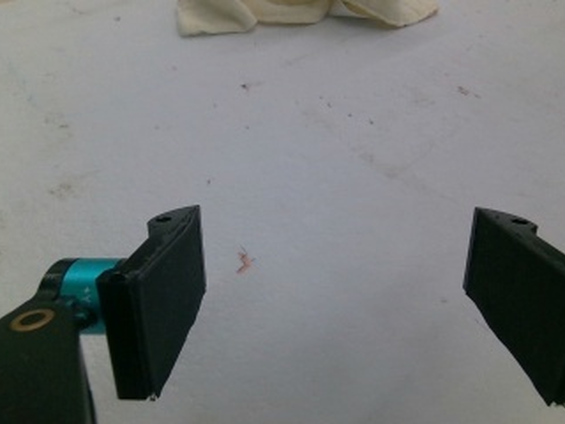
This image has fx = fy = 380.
What's the range from the camera to the spot at pixel (200, 45) (meters)? Roughly is fine. -> 0.30 metres
What's the range from the camera to the spot at pixel (318, 36) (meters)? Roughly is fine. -> 0.30 metres
What's the range from the camera to the spot at pixel (350, 78) (meters)? Roughly is fine. -> 0.26 metres
What's the range from the camera to the spot at pixel (244, 389) (meters)? Roughly is fine. -> 0.14 metres
